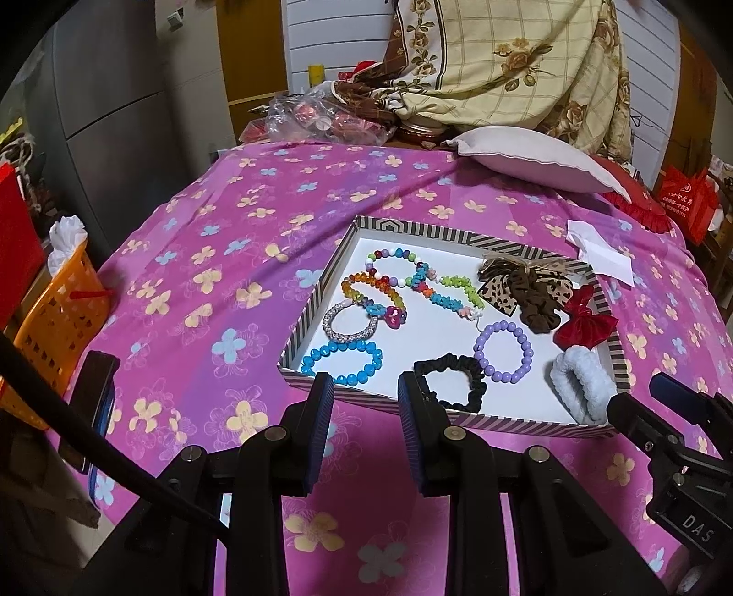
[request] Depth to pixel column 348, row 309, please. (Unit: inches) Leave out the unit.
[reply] 11.7
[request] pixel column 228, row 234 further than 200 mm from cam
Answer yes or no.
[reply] yes
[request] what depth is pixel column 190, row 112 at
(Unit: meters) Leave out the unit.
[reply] 1.021
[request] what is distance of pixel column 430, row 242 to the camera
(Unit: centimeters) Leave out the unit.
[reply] 35.2
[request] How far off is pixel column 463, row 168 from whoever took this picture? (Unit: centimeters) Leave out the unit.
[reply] 54.7
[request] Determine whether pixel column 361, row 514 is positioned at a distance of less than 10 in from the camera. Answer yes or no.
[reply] yes
